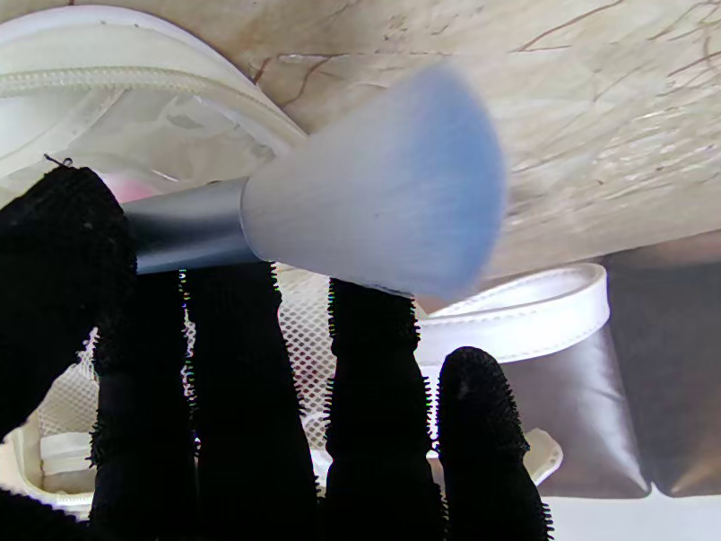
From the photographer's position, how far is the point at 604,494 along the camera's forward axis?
470 mm

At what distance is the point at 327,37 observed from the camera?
11.6 cm

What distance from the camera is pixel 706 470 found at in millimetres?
448

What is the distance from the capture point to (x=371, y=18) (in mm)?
114

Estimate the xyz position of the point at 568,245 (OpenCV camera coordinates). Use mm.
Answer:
(168, -20, 437)

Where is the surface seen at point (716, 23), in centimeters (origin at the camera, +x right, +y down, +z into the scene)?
(9.3, -6.5, 14.7)

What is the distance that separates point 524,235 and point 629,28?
23.3 centimetres

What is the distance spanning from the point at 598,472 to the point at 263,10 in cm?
50.2

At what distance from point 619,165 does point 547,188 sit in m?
0.031

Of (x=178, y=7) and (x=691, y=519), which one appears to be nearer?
(x=178, y=7)

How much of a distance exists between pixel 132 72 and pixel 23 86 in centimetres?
2.2

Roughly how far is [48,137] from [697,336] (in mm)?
520

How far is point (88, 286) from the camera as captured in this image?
7.0 centimetres

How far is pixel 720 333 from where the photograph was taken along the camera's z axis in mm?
468

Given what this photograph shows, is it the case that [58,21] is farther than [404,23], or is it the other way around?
[404,23]

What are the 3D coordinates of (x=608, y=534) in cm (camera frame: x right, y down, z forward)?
(21.6, 23.4, 46.2)

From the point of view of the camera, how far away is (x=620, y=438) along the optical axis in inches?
18.77

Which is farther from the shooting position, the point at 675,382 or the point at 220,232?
the point at 675,382

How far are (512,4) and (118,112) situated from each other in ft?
0.322

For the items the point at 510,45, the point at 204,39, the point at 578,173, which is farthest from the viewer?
the point at 578,173

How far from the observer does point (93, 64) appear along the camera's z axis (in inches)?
3.61

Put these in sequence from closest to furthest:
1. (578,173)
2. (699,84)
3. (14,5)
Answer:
(14,5) → (699,84) → (578,173)

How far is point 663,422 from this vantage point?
46.8 centimetres
